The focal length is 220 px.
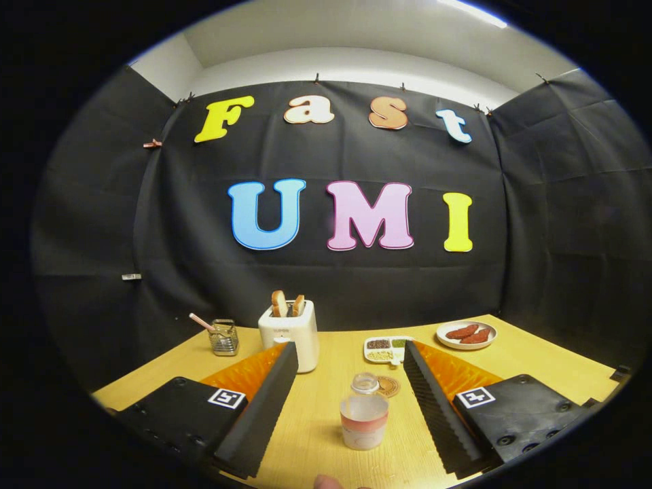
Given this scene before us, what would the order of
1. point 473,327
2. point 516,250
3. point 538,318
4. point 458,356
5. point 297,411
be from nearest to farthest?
point 297,411 → point 458,356 → point 473,327 → point 538,318 → point 516,250

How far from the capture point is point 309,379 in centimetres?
41.0

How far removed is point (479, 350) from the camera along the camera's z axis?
428 mm

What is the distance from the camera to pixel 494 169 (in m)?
0.90

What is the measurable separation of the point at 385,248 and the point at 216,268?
0.66 m

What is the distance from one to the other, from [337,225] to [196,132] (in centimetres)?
89.6

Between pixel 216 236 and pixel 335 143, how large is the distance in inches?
25.18

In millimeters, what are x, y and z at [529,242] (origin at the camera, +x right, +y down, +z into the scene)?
(992, -24, 758)

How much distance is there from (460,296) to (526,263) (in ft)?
1.39

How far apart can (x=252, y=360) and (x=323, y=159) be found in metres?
0.87

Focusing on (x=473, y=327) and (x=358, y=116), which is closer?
(x=473, y=327)

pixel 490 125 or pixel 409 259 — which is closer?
pixel 409 259

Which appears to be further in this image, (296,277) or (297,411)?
(296,277)

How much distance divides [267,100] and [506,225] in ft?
4.67

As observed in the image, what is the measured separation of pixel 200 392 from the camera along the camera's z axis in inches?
2.45

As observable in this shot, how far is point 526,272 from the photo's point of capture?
0.76 metres

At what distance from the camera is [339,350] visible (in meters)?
0.56

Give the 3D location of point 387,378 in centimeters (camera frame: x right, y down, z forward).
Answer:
(12.0, 32.8, 37.9)

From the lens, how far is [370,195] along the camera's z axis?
838 millimetres

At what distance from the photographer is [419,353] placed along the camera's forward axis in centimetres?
11.0

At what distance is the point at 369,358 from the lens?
482 mm

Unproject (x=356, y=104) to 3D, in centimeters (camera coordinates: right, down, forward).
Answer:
(11.6, -78.7, 87.5)

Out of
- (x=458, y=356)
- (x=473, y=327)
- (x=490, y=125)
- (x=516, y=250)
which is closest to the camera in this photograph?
(x=458, y=356)
